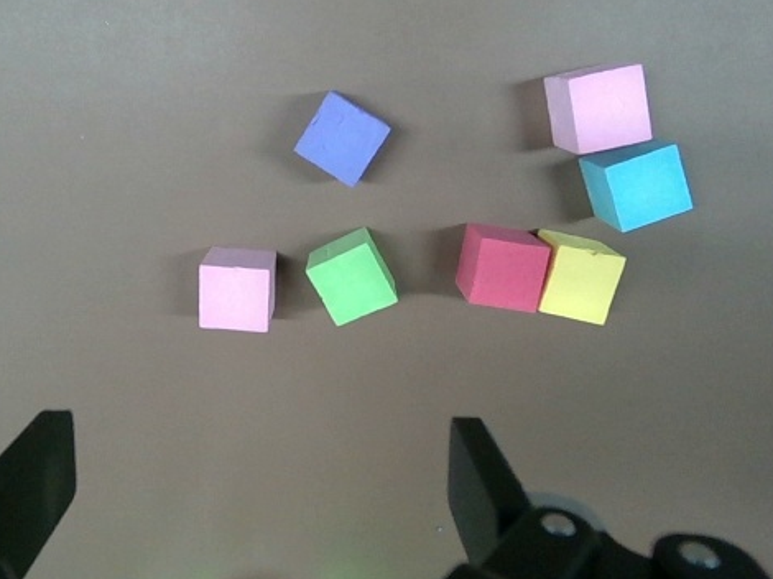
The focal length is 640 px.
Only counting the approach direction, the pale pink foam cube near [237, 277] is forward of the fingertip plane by 0.40 meters.
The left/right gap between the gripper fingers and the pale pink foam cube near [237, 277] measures 0.05 meters to the left.
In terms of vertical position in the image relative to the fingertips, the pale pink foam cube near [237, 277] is further up.
